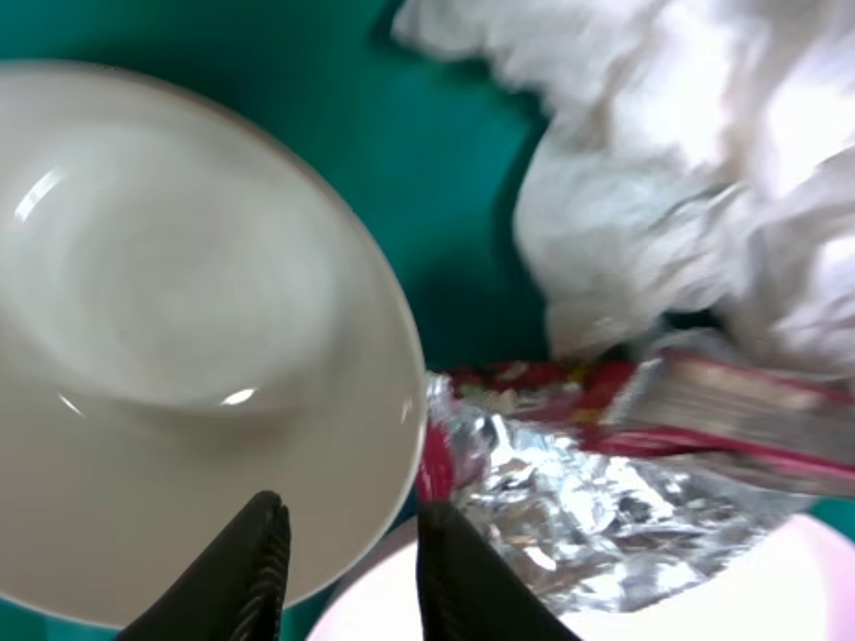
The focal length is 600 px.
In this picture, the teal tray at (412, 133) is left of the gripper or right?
Right

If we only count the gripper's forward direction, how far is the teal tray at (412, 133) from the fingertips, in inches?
2.7 in

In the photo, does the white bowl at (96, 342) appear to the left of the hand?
Yep

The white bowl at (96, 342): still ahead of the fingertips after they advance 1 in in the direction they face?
Yep

